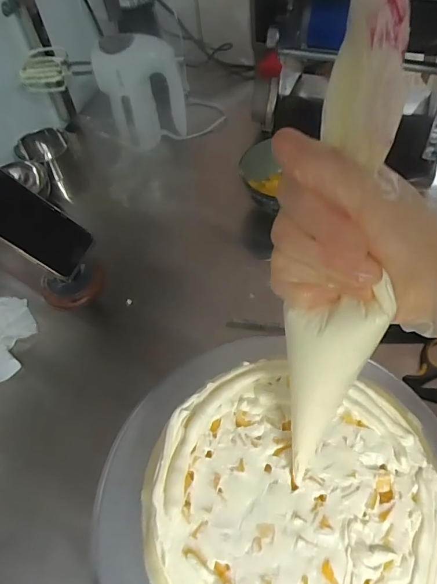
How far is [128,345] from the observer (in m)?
1.057

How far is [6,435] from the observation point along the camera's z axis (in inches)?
32.98

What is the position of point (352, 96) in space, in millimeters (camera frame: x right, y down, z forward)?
(59, -86, 183)

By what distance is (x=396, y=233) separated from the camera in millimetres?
189

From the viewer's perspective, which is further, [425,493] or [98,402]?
[98,402]

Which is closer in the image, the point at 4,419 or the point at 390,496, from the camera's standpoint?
the point at 390,496

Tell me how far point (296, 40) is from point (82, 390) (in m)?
0.842

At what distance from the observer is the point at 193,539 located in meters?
0.247

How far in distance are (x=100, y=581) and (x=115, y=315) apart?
0.756 meters

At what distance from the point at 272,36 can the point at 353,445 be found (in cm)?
61.4

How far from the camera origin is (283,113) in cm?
74.4

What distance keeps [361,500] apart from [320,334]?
117 millimetres

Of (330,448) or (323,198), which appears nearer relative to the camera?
(323,198)

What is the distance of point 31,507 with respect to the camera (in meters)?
0.829

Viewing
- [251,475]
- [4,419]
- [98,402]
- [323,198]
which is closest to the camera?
[323,198]

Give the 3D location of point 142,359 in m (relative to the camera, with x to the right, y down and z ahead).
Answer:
(-0.200, 0.176, 1.088)

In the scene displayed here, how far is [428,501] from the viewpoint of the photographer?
0.250 m

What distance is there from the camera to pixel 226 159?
885 millimetres

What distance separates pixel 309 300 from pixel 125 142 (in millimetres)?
647

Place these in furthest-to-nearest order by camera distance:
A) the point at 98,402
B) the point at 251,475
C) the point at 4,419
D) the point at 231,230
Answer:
the point at 231,230 > the point at 98,402 > the point at 4,419 > the point at 251,475

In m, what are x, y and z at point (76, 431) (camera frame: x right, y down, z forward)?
(-0.311, 0.305, 0.910)

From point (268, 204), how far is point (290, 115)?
9.90 inches

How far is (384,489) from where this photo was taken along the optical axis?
0.841 ft
